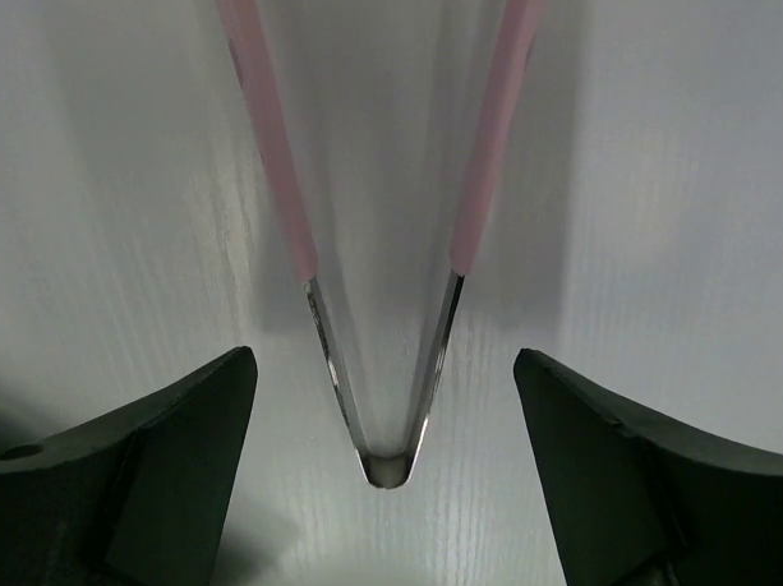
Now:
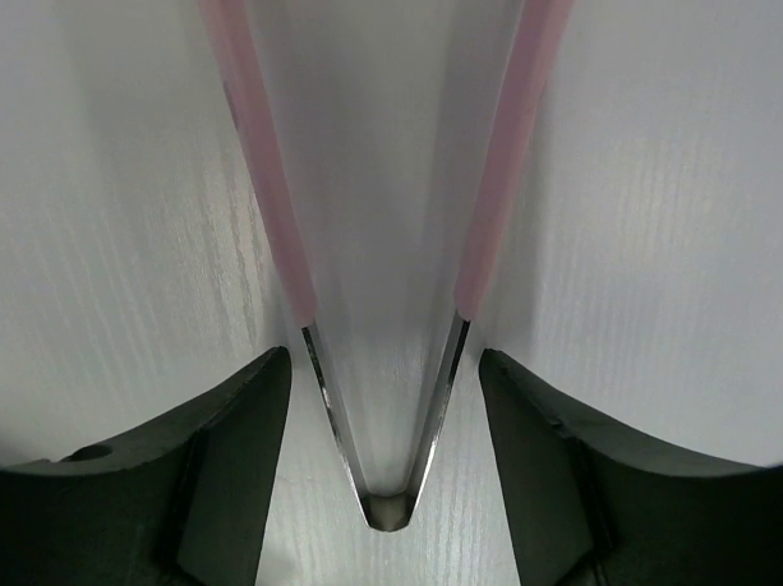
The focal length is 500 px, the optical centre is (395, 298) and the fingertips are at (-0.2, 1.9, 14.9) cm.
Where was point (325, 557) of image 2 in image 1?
[327, 518]
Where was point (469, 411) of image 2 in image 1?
[465, 375]
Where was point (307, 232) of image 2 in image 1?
[307, 193]
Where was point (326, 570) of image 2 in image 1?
[328, 531]
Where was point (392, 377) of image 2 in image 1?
[391, 338]
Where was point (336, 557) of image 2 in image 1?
[338, 518]
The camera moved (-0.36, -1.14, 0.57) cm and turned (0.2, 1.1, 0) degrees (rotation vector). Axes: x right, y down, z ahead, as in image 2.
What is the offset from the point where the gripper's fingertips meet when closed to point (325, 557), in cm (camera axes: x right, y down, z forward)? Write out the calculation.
Same point in image 1: (327, 518)
Lens distortion: small
Corrected for the turn = (327, 518) rotated by (-0.2, -1.1, 0) degrees = (317, 521)
Parallax in y = 521 - 557 = -36 px
Pixels from centre = 521 - 298 = 223 px
Depth = (focal length * move down - pixels from centre * move ahead) / parallax = (500 * (-1.14) - 223 * 0.57) / (-36) = (-570 - 127.11) / (-36) = -697.11 / (-36) = 19.4 cm
Right of the camera ~ -2.8 cm
Down from the camera ~ 10.2 cm
Offset = (right, down, depth) - fingertips = (-2.8, 10.2, 19.4) - (-0.2, 1.9, 14.9) = (-2.6, 8.3, 4.5) cm
Between the fingers? no
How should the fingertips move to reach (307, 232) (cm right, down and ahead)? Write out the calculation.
Same point in image 1: (307, 193)
Lens distortion: small
Corrected for the turn = (307, 193) rotated by (-0.2, -1.1, 0) degrees = (297, 194)
Parallax in y = 194 - 232 = -38 px
Pixels from centre = 194 - 298 = -104 px
Depth = (focal length * move down - pixels from centre * move ahead) / parallax = (500 * (-1.14) - (-104) * 0.57) / (-38) = (-570 - (-59.28)) / (-38) = -510.72 / (-38) = 13.4 cm
Right of the camera = (x - centre x) * depth / focal length = (307 - 395) * 13.4 / 500 = -2.4 cm
Down from the camera = (y - centre y) * depth / focal length = (232 - 298) * 13.4 / 500 = -1.8 cm
Offset = (right, down, depth) - fingertips = (-2.4, -1.8, 13.4) - (-0.2, 1.9, 14.9) = (-2.2, -3.7, -1.5) cm
Between the fingers? no
